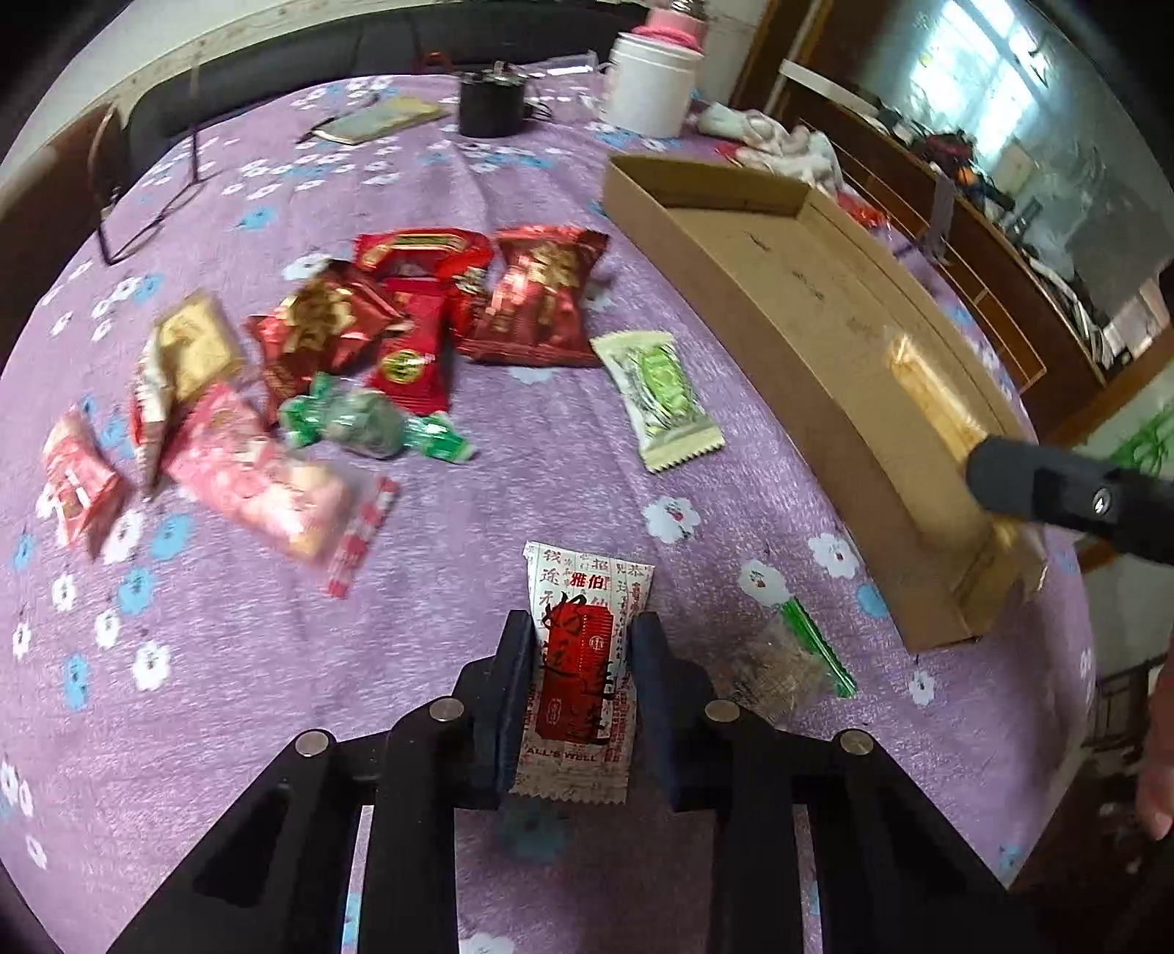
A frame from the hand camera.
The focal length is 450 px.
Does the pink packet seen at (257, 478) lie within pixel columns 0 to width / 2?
yes
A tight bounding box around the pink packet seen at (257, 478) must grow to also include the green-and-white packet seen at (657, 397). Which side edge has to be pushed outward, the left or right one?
right
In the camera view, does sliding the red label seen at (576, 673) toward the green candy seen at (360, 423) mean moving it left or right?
left
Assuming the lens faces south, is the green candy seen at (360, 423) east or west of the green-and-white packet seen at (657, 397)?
east
